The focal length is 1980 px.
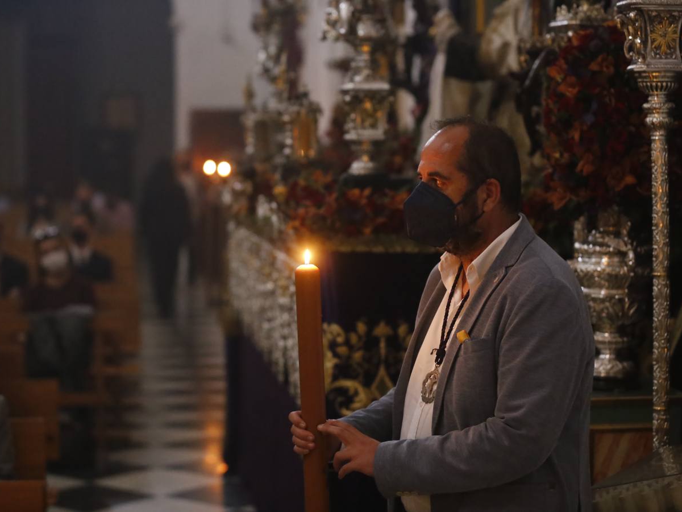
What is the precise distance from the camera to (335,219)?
7325 millimetres

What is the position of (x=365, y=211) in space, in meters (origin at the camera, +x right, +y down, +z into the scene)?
(0.09, -0.16, 7.35)

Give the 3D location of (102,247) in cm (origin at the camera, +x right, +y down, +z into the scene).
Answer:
(-280, -10, 2320)

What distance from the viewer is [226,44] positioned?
3560 cm

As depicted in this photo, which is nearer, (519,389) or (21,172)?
(519,389)

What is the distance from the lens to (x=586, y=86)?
598 centimetres

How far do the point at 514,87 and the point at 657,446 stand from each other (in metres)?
3.31

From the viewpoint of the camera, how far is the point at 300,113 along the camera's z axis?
10.2 meters

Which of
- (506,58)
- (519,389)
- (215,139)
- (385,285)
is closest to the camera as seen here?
(519,389)

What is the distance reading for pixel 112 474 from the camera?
490 inches

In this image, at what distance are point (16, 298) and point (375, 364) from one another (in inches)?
324

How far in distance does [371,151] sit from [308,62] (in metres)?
14.3

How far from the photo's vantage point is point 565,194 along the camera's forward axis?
6140 millimetres

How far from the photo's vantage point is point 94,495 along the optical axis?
1163 centimetres

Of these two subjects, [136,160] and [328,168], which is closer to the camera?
[328,168]

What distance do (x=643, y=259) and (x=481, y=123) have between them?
241cm

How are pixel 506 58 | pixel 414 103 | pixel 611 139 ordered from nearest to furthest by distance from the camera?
pixel 611 139, pixel 506 58, pixel 414 103

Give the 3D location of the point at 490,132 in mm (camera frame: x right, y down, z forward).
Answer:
(299, -247, 3944)

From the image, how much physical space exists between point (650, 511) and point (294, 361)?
138 inches

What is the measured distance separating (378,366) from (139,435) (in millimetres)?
7028

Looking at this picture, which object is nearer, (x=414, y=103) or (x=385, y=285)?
(x=385, y=285)

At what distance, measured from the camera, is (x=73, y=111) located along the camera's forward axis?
39.7 metres

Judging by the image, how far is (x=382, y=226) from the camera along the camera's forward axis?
24.1 ft
